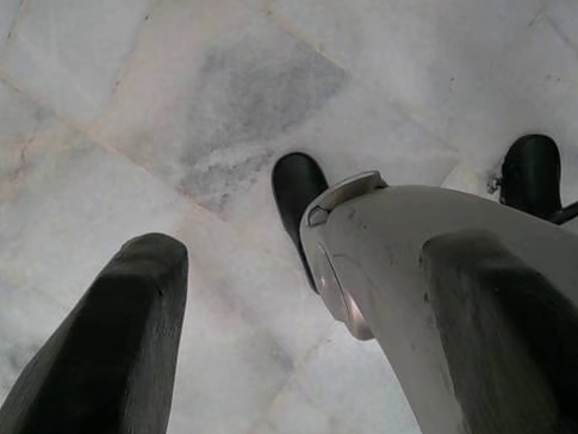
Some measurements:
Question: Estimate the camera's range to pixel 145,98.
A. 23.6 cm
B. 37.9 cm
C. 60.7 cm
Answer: C. 60.7 cm

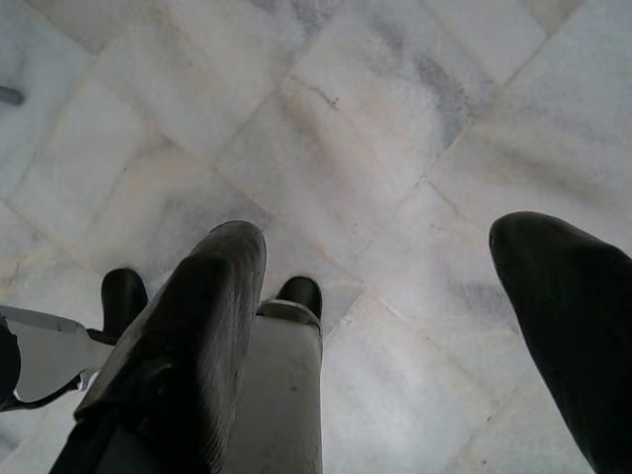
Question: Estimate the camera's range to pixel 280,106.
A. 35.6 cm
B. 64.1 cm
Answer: B. 64.1 cm

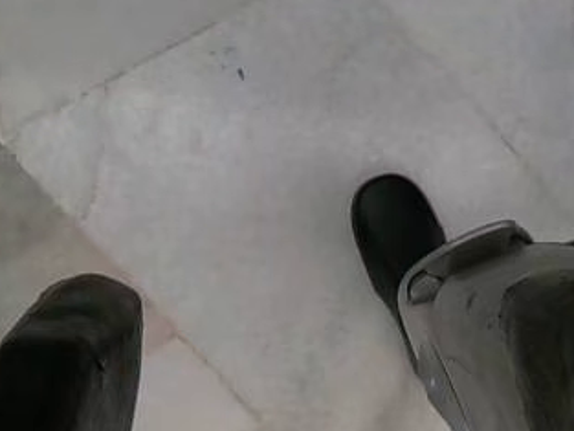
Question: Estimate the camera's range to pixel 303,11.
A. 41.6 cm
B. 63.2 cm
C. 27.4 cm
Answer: B. 63.2 cm

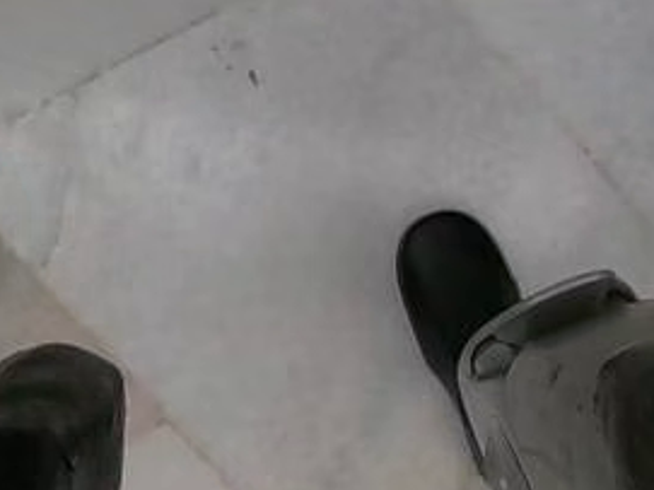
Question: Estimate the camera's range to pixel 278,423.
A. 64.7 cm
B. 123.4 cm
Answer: A. 64.7 cm

